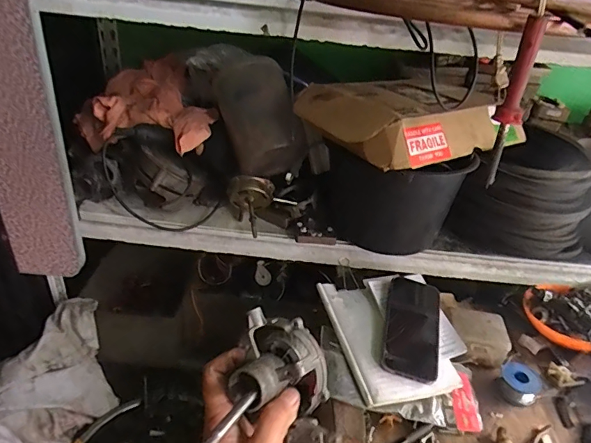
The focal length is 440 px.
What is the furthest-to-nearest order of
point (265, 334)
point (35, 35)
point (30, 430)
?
1. point (30, 430)
2. point (35, 35)
3. point (265, 334)

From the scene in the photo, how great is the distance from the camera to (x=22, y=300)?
83.3cm

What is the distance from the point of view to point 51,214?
28.07 inches

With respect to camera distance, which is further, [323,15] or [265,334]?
[323,15]

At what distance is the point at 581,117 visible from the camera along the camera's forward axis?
1039mm

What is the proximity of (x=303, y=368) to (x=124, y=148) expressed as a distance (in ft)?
1.978

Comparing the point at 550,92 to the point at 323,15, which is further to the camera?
the point at 550,92

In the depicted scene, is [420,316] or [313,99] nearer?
[313,99]

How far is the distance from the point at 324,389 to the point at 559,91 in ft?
3.336

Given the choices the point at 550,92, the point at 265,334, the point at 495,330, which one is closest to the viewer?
the point at 265,334

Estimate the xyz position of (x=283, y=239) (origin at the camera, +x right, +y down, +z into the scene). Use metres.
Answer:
(-0.021, 0.032, 0.782)

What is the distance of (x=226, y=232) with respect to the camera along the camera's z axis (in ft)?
2.592

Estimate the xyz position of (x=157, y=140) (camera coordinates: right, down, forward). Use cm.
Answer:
(-24.1, -14.3, 77.3)

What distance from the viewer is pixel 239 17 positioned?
0.597 m

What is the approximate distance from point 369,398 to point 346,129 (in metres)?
0.364

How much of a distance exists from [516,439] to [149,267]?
816mm

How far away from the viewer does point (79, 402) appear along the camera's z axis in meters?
0.815

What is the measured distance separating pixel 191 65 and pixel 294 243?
1.363 feet

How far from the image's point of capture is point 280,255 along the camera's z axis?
799mm

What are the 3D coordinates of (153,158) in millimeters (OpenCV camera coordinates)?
(-248, -111, 772)

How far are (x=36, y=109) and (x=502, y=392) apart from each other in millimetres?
791

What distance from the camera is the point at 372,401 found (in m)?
0.576

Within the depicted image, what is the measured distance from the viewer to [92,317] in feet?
2.831
